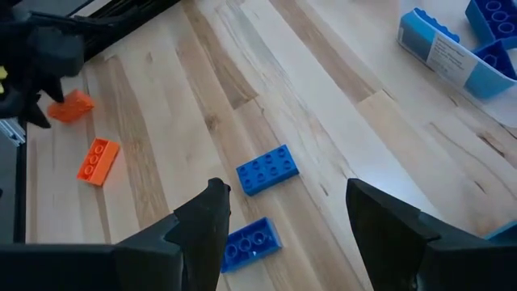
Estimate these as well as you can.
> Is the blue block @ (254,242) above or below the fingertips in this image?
below
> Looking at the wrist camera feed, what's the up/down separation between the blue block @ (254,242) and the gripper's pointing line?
down by 12.7cm
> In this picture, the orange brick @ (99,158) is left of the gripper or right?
left
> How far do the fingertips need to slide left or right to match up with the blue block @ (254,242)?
left by 2.0cm
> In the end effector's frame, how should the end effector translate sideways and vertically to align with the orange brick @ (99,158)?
left by 24.4cm; down by 9.0cm
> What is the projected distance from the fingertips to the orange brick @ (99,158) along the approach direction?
24.7cm
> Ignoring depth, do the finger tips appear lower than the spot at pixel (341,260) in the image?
no
